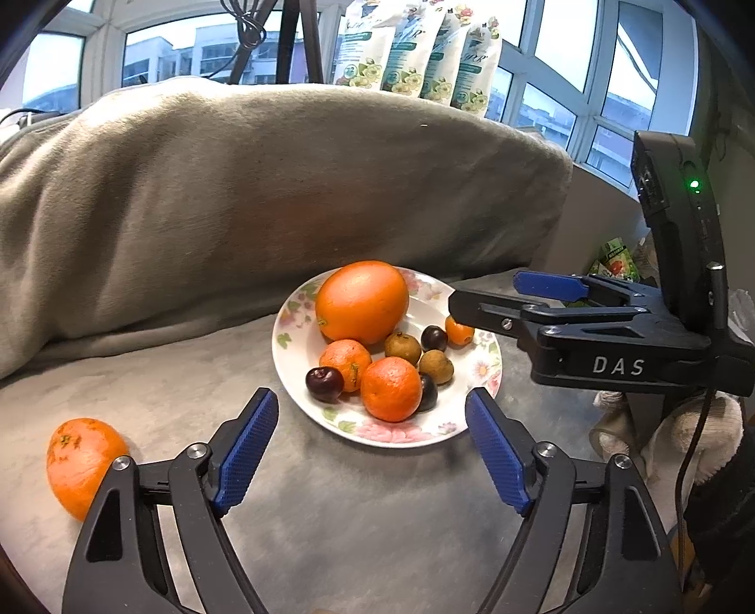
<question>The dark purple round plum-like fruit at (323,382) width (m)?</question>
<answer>0.024 metres</answer>
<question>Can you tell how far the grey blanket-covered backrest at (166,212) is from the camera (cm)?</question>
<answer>15.1 centimetres</answer>
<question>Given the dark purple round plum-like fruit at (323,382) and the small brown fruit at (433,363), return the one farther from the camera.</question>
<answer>the small brown fruit</answer>
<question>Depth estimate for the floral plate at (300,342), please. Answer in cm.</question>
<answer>21.6 centimetres</answer>
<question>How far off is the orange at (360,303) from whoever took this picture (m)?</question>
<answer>0.203 metres</answer>
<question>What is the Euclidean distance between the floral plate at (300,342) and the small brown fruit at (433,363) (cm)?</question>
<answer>10.3 centimetres</answer>
